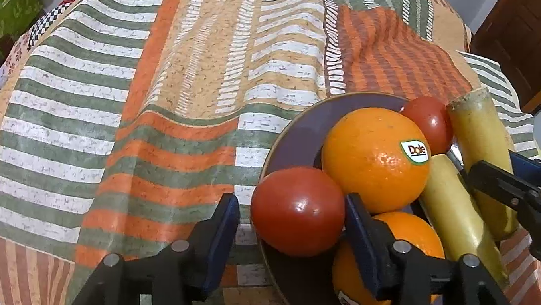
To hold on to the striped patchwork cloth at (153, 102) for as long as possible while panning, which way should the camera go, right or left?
left
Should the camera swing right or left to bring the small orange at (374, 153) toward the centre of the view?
right
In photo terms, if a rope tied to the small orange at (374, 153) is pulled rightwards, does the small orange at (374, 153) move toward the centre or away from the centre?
away from the centre
